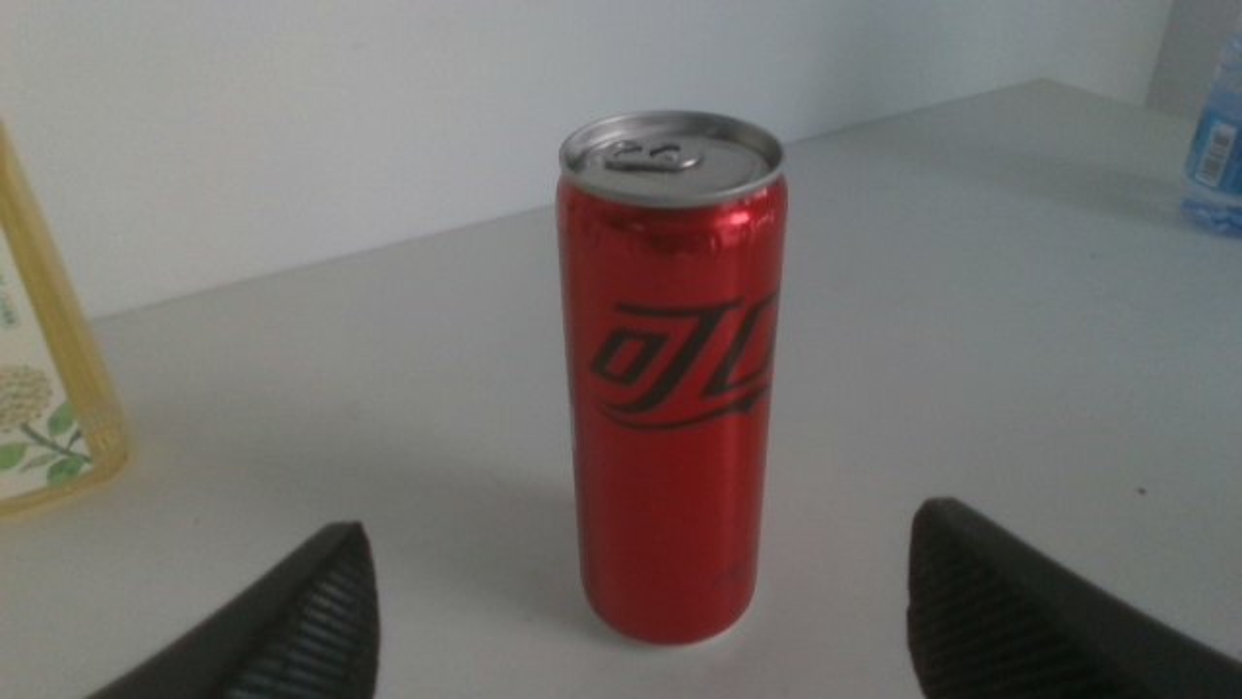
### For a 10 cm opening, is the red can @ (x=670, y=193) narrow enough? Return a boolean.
true

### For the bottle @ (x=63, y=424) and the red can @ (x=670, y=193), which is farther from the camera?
the bottle

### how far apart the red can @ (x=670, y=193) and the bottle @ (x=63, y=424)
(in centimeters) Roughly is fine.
about 27 cm

